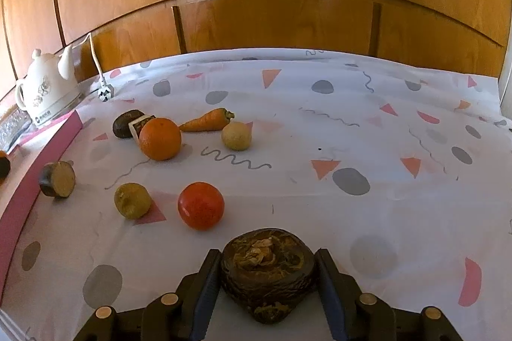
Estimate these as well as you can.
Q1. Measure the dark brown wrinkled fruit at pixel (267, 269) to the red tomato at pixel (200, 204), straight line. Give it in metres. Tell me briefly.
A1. Straight line: 0.056m.

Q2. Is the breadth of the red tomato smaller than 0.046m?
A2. Yes

